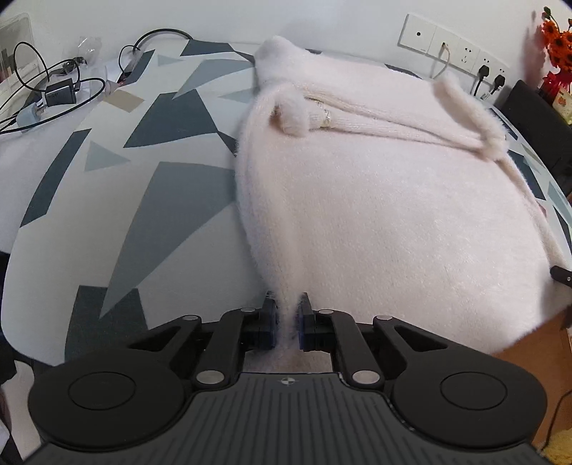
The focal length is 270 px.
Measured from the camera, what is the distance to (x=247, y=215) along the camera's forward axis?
0.197m

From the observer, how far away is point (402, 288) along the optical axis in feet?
0.591

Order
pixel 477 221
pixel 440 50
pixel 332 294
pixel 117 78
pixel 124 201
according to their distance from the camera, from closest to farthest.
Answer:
pixel 332 294 < pixel 124 201 < pixel 477 221 < pixel 117 78 < pixel 440 50

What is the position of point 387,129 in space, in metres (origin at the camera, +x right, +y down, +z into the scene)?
(0.124, -0.132, 0.290)

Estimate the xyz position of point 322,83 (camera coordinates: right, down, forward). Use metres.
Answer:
(0.045, -0.187, 0.283)

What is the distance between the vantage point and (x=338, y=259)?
18.8cm

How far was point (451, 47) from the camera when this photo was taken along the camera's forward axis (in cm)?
45.4

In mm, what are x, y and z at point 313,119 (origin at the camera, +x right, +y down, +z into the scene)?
(30, -125, 263)

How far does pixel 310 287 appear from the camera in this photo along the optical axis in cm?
16.9

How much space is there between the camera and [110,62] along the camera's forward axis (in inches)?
14.89

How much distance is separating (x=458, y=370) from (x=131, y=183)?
263 mm

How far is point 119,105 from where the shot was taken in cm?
28.6

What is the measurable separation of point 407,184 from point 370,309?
147 millimetres

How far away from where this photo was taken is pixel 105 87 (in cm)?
30.3

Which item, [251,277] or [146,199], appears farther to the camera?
[146,199]

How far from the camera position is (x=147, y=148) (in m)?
0.244

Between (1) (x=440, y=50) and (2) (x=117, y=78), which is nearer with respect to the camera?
(2) (x=117, y=78)

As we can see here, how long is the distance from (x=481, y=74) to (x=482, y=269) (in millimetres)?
696

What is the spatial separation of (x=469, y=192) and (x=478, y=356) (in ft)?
0.919

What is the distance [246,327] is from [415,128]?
1.084 ft

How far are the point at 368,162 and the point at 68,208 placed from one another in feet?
0.980

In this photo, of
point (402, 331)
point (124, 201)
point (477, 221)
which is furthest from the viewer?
point (477, 221)

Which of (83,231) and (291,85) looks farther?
(291,85)
